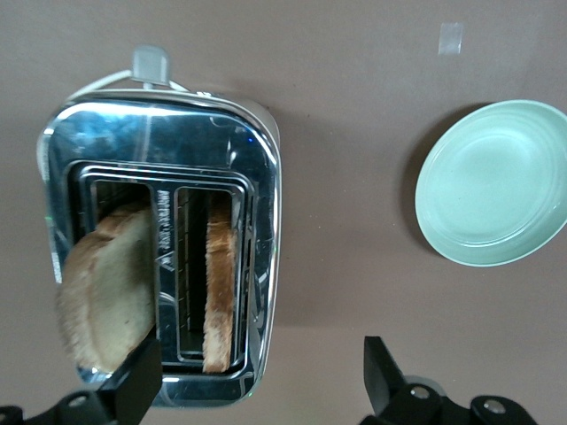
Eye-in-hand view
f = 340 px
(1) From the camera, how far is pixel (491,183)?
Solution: Roughly 40.9 cm from the viewpoint.
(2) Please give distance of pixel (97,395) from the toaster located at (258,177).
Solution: Estimated: 14.2 cm.
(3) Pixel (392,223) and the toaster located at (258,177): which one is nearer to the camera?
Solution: The toaster located at (258,177), it seems.
